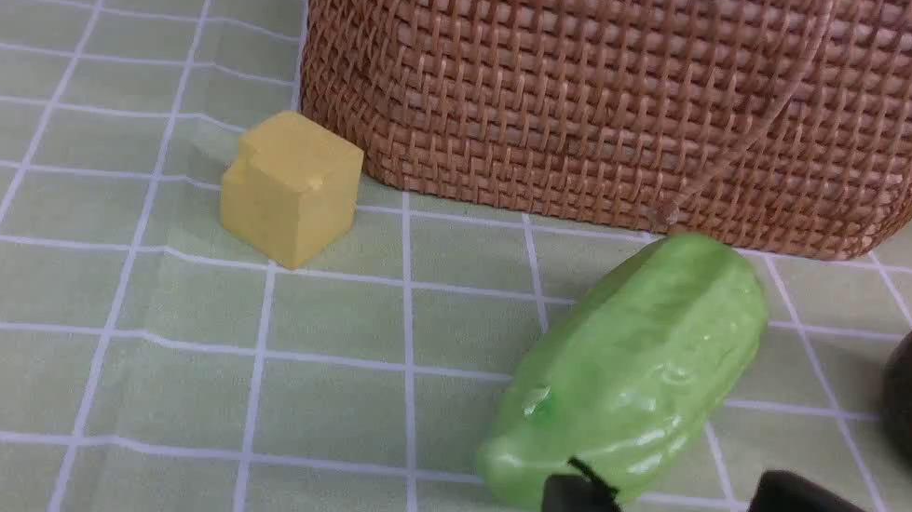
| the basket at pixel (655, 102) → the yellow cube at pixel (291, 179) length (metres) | 0.13 |
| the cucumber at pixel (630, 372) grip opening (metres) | 0.05 |
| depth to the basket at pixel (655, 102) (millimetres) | 291 |
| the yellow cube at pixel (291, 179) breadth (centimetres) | 5 |
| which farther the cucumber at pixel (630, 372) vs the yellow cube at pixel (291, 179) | yellow cube |
